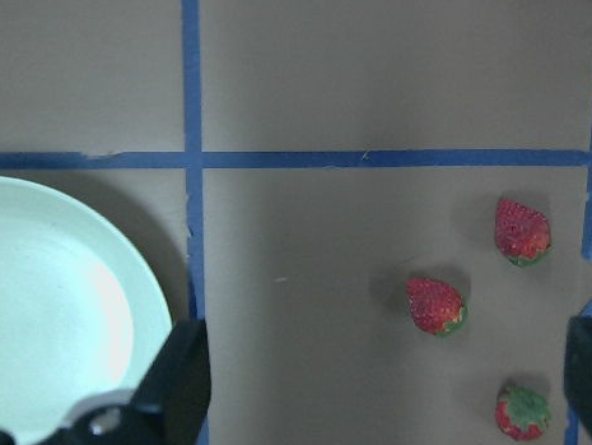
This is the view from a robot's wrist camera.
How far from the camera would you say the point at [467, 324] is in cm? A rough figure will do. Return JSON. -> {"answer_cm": 37}
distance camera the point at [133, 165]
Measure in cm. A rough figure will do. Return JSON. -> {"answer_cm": 35}
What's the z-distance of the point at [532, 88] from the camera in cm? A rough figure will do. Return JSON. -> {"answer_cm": 33}
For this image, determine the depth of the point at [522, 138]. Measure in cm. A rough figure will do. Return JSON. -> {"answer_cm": 34}
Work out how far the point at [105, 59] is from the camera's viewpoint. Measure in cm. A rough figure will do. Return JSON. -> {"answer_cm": 34}
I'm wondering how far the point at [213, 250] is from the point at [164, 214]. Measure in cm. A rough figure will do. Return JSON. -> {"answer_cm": 4}
